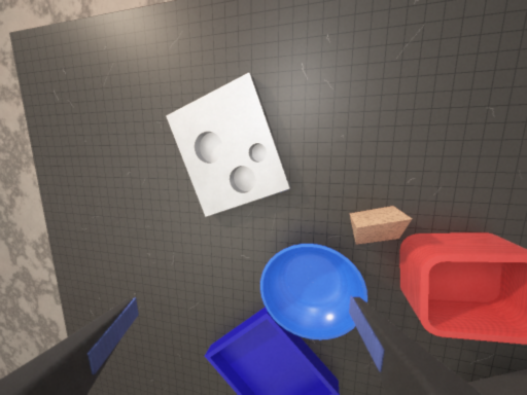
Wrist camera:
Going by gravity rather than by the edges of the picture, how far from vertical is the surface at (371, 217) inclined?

0°.

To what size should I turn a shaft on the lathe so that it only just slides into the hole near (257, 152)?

1 inch.

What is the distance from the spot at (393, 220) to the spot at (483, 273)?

5 inches.

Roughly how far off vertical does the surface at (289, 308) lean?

42°.

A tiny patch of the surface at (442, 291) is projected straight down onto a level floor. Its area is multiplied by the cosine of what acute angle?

0°.

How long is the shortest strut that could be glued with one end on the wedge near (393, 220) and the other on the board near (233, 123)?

3 inches.

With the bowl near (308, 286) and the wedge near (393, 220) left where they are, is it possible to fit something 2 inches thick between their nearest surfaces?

Nope.

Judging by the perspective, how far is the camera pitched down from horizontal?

72°.

